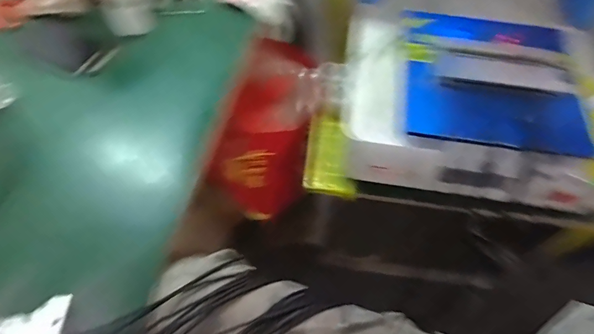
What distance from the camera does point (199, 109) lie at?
669 millimetres

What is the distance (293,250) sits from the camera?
1.02m

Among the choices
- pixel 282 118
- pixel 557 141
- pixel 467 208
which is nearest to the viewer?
pixel 557 141

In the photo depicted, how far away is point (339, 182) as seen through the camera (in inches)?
28.73

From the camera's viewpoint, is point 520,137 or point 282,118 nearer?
point 520,137

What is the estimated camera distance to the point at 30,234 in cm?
58.3

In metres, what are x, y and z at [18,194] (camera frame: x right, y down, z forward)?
(-0.404, 0.040, 0.584)

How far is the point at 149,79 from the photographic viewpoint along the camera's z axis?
64.7 cm

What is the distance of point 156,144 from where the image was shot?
67.0 cm

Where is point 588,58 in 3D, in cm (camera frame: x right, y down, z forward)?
(51.5, -19.2, 69.2)

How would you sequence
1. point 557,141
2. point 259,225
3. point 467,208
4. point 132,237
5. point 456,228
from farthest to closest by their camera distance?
point 456,228, point 259,225, point 467,208, point 132,237, point 557,141

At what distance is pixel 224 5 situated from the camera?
70.2 centimetres

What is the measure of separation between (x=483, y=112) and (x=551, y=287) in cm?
74.0

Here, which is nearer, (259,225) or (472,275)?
(259,225)

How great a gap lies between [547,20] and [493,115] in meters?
0.45

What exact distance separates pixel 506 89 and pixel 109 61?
0.63 m

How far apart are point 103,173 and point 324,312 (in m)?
0.42

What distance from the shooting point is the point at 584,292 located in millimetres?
1057

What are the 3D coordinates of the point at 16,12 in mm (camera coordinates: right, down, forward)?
(-460, -253, 657)

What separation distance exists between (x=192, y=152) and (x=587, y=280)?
3.482ft

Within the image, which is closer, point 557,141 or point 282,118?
point 557,141

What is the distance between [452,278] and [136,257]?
0.88 metres

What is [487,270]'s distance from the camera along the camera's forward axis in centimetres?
111.7
